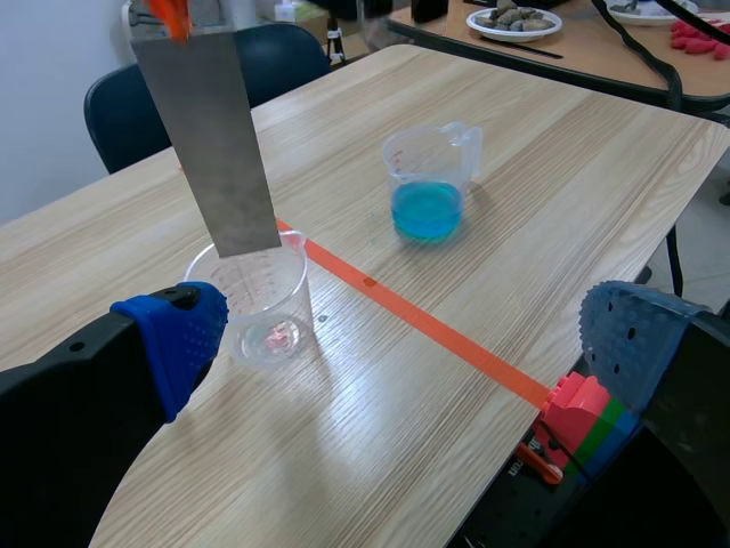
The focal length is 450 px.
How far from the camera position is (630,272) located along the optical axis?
424mm

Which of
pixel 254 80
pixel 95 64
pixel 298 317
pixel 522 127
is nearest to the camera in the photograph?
pixel 298 317

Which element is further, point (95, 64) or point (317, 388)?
point (95, 64)

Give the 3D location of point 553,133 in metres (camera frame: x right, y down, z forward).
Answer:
(0.253, -0.205, 0.609)

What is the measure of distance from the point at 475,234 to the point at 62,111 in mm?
2158

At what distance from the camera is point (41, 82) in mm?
1824

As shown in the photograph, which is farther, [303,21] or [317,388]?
[303,21]

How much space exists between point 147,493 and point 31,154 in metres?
2.14

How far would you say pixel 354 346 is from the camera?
384 millimetres

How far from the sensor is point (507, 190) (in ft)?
1.73

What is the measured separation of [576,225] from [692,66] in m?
0.48

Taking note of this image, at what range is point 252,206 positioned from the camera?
0.900ft

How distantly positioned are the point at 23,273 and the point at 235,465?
1.139ft

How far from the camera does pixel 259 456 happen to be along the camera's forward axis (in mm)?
323

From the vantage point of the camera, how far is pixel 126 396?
8.3cm

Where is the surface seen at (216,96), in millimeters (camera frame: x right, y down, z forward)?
(-72, -88, 211)

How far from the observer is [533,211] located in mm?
494

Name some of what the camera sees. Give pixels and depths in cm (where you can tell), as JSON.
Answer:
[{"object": "strip", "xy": [217, 148], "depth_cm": 23.7}, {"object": "dark chair", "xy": [124, 110], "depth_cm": 65.7}, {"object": "blue beaker", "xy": [431, 188]}]
